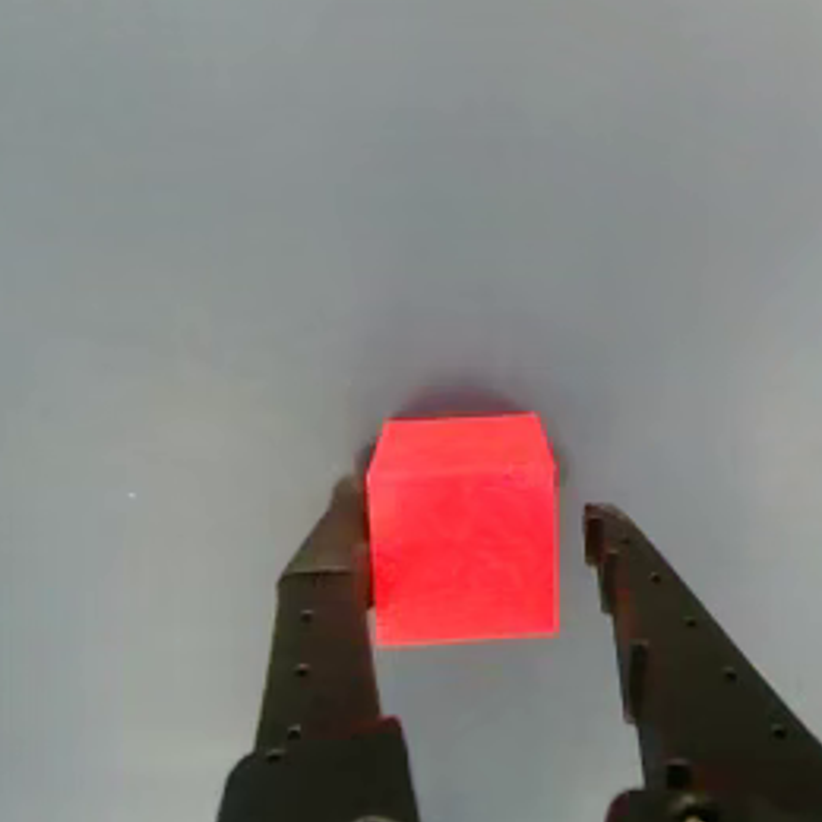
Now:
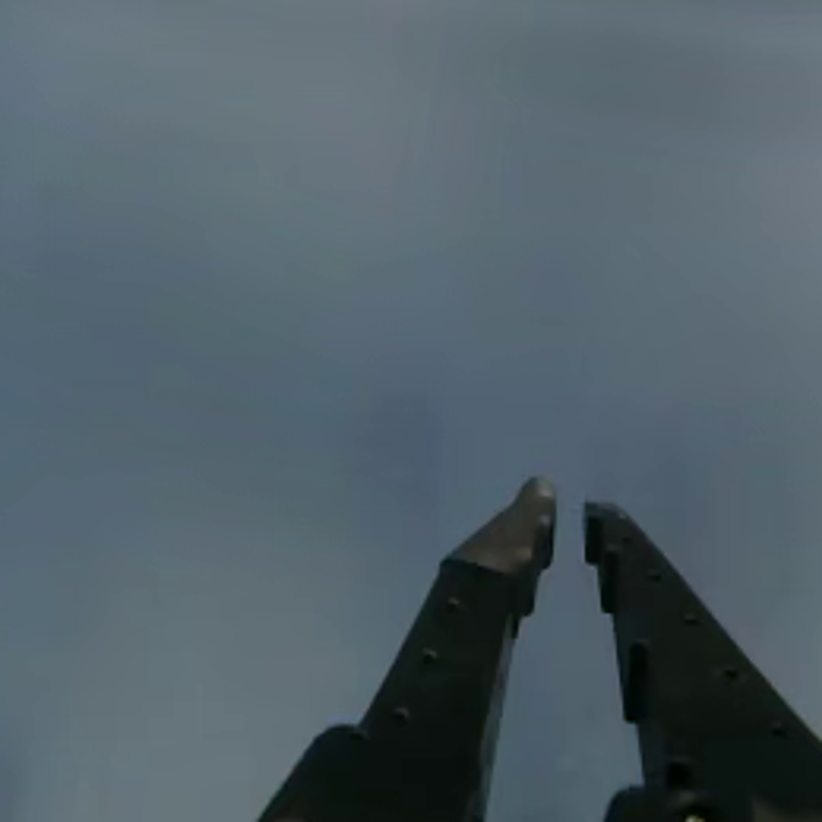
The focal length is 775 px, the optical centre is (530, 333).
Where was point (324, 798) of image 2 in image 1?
on the gripper
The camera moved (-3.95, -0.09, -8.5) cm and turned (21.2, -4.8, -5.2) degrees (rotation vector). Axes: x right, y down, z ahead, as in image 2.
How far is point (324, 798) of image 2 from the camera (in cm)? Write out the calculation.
Same point in image 1: it moves with the camera, so can't triangulate
Depth by eye ≈ 8.4 cm
